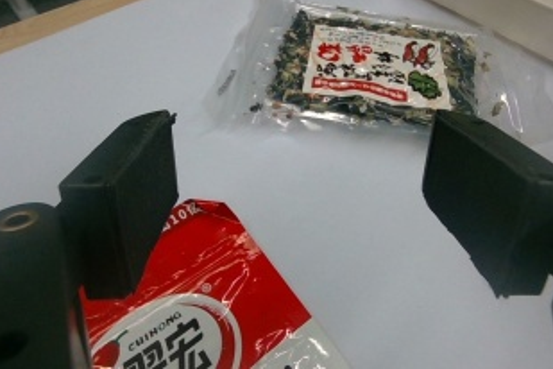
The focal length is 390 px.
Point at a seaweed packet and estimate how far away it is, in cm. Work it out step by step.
Location: (355, 68)
Opposite edges: (230, 54), (543, 92)
Span in the image = sqrt((543 - 230)^2 + (92 - 54)^2) = 315 px
Real span: about 27.1 cm
Distance from the camera = focal length * real span / span in the image = 390 * 27.1 / 315 = 33.6 cm
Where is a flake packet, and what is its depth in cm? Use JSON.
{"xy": [215, 314], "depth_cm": 21.2}
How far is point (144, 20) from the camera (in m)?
0.393
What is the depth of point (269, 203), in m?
0.265
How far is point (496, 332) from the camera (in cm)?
22.0
